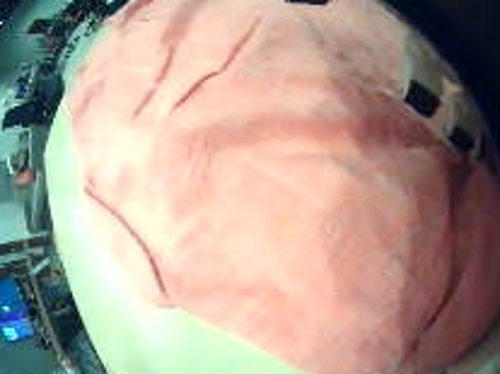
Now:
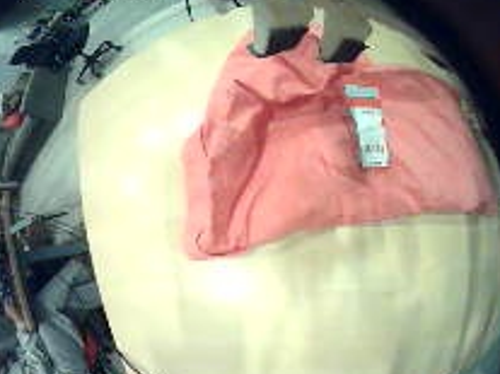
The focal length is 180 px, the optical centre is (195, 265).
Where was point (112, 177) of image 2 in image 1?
[60, 209]
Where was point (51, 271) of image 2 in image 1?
hidden
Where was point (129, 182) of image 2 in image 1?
[66, 210]
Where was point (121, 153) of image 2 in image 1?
[61, 188]
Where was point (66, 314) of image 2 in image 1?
hidden
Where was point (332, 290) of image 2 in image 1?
[217, 261]
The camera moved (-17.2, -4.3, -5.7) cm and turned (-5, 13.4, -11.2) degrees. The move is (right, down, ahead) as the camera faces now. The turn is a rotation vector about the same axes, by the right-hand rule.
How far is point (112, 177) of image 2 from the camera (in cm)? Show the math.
In image 1: (60, 209)
Lens distortion: too large to triangulate
Depth ≈ 29.5 cm
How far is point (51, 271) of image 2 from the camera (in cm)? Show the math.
In image 1: hidden, so can't triangulate
Depth ≈ 121.6 cm
